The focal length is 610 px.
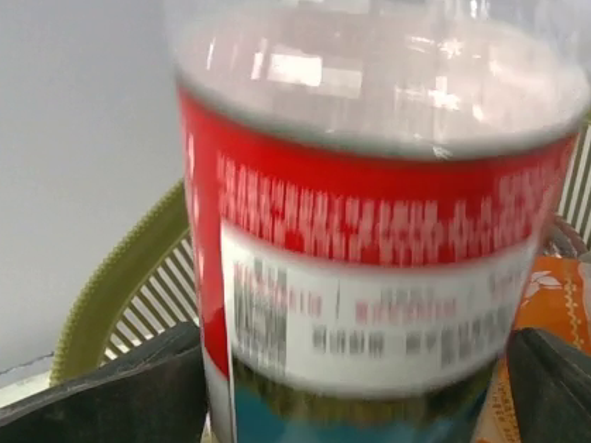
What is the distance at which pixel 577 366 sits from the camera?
10.7 centimetres

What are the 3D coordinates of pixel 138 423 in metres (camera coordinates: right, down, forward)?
(-0.026, 0.034, 0.104)

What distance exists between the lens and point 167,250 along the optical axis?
0.260m

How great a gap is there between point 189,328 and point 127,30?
0.315m

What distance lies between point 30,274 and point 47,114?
0.156 metres

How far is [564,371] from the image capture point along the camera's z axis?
0.347ft

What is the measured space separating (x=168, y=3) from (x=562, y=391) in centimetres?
36.3

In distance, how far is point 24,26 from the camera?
0.394 m

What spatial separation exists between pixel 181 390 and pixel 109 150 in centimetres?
36.7

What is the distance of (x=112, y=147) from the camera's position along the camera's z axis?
0.465m

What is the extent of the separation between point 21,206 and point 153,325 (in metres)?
0.271

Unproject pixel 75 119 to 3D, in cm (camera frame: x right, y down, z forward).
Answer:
(-14.9, -6.9, 44.3)

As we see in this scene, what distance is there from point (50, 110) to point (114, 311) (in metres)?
0.240

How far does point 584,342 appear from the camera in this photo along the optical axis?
0.524ft

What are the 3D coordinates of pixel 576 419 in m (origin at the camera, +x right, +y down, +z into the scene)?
(0.047, 0.033, 0.095)

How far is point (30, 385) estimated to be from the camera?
58.8 cm

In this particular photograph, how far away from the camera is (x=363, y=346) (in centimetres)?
8.7

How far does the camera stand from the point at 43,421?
8.0 cm
